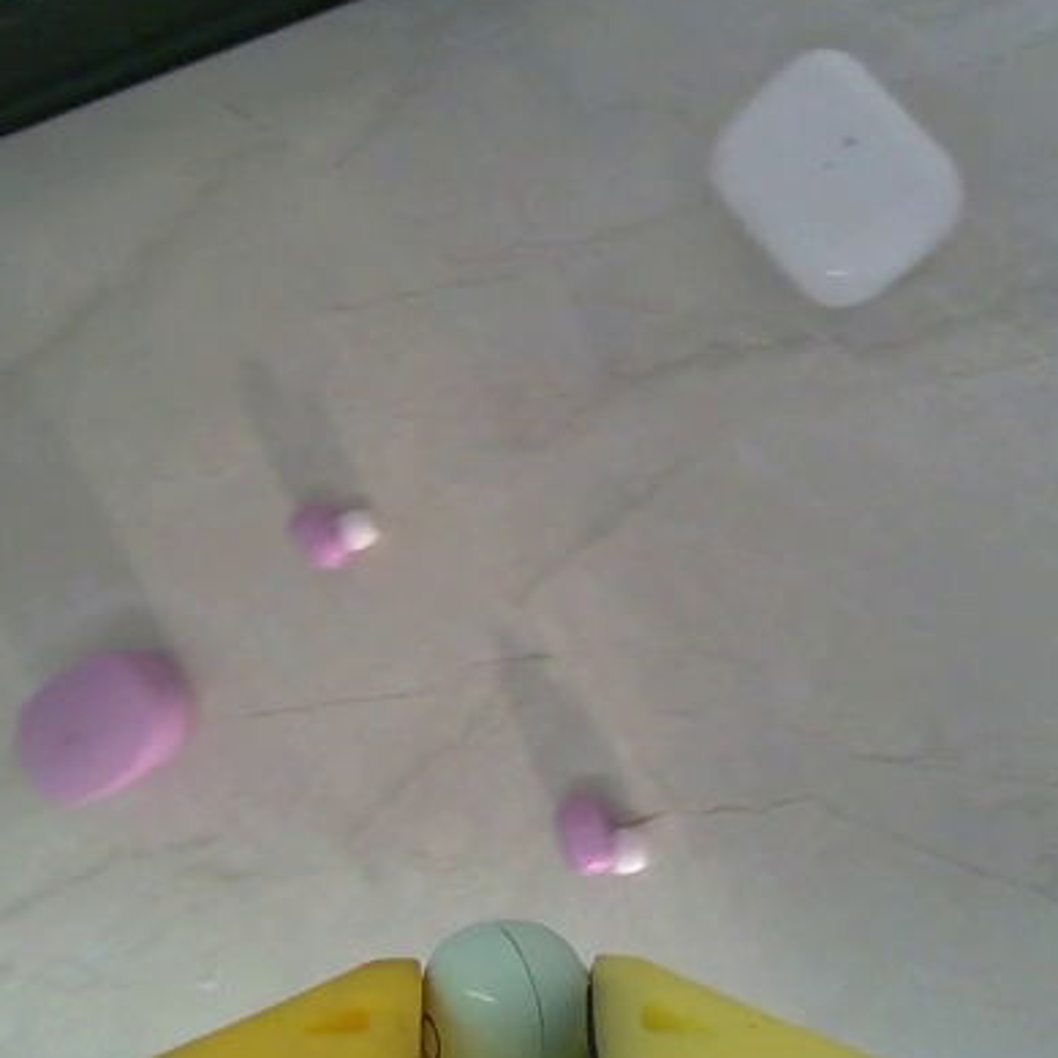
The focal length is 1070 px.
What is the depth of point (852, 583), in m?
0.277
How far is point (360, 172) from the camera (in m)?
0.326
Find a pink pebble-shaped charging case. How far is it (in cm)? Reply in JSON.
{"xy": [110, 722], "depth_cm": 33.7}
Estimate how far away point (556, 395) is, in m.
0.305
